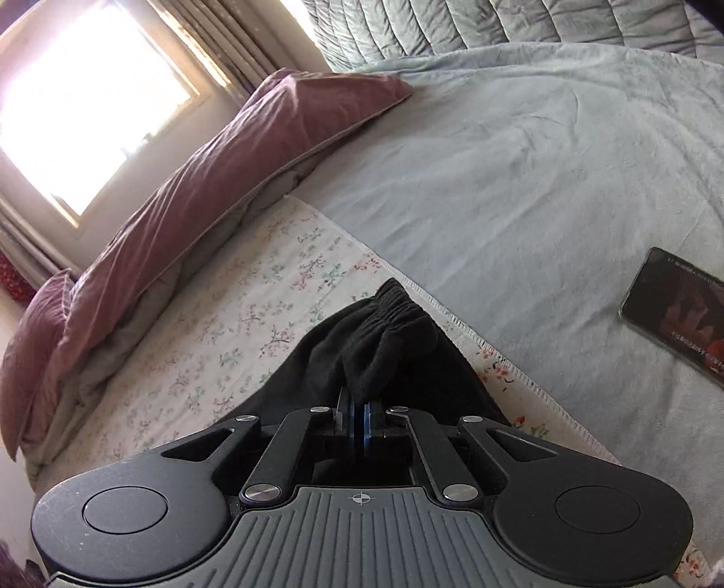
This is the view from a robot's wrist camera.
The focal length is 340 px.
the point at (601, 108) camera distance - 0.304 m
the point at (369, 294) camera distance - 0.333 m
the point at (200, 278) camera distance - 0.652 m
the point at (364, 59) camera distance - 0.955 m
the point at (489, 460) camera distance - 0.069 m
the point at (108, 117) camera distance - 1.550 m
